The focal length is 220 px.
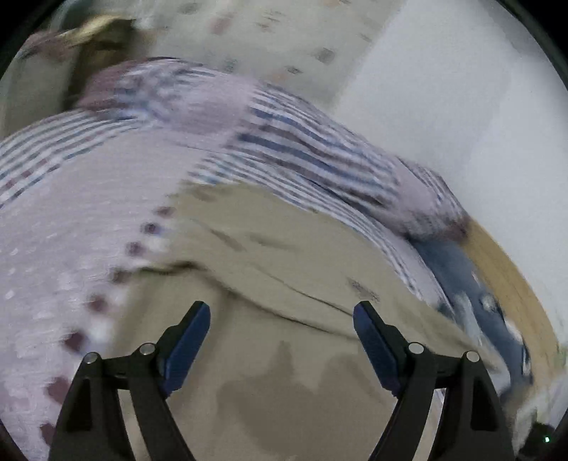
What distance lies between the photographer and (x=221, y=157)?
54.7cm

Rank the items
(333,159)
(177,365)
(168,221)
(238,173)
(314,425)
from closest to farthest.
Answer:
(177,365) < (314,425) < (168,221) < (238,173) < (333,159)

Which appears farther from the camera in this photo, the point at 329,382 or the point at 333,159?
the point at 333,159

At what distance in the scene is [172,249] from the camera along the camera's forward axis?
26.1 centimetres

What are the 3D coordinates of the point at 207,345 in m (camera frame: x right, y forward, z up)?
(-0.069, 0.186, -0.094)

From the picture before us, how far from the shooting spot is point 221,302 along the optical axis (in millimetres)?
239

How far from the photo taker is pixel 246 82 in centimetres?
60.7

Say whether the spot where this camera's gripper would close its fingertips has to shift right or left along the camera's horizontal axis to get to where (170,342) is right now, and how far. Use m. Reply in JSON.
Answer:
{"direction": "left", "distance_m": 0.042}

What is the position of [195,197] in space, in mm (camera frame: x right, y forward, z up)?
(-151, 366, 88)

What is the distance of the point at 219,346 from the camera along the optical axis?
0.632 ft

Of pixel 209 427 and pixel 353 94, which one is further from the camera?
pixel 353 94

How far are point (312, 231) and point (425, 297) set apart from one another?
0.457 m

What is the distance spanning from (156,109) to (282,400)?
76.7 cm

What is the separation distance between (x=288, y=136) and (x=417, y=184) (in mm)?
633

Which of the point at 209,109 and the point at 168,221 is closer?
the point at 168,221

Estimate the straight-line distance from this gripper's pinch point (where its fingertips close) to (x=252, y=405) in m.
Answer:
0.113

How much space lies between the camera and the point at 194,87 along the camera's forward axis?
53.9 centimetres

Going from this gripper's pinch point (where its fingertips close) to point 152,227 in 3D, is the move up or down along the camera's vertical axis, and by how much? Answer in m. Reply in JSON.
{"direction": "up", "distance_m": 0.063}

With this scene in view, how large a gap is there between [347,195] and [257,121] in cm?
40.7

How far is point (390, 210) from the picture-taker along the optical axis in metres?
0.810

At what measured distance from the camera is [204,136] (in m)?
0.575

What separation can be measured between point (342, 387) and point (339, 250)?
30.5 cm

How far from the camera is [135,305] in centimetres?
17.6

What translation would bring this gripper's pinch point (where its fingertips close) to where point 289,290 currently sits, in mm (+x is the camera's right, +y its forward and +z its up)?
(14, 177, -28)

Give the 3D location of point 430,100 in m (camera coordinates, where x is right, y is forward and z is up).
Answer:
(0.937, 0.885, 0.914)

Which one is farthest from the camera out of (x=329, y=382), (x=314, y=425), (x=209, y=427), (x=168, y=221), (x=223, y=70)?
(x=223, y=70)

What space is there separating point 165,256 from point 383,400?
35.0cm
